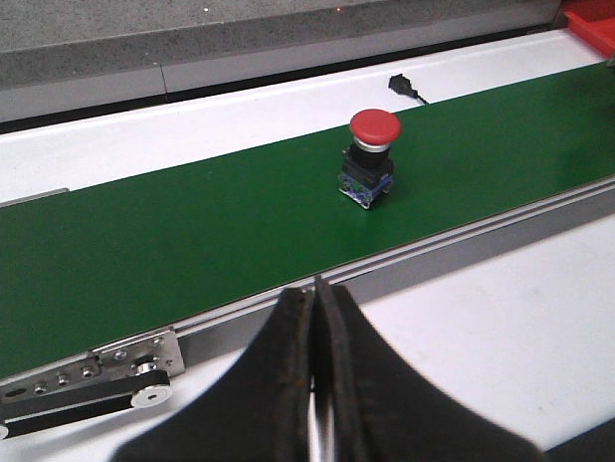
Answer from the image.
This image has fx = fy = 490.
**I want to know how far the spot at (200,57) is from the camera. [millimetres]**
That's 555 mm.

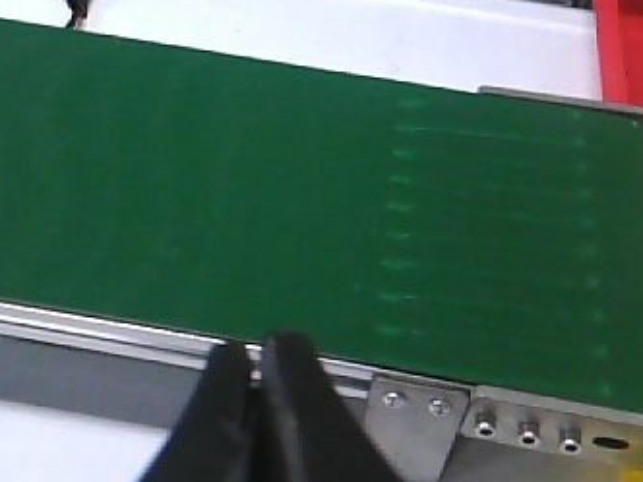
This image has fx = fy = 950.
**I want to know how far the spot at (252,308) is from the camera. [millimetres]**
That's 342 mm.

